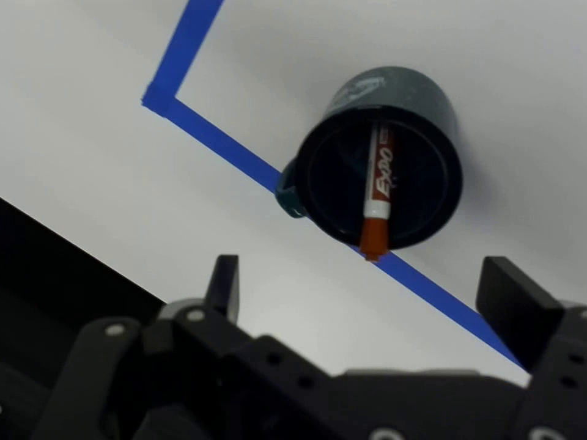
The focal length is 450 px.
The camera's distance to the point at (289, 339) comes out to 21in.
The marker at (380, 183) lies at roughly 12in from the camera.
In this image, the depth of the point at (63, 380) is roughly 4in.
Comparing how far the point at (447, 312) and the cup at (397, 88) are from the camera, the nearer is the cup at (397, 88).
The point at (276, 35) is at a depth of 13in.
The depth of the point at (568, 170) is 13in.
The point at (568, 170) lies at a distance from the marker at (380, 183) of about 6in.
Between the point at (8, 81) and the point at (341, 65), the one that lies farther from the camera is the point at (8, 81).
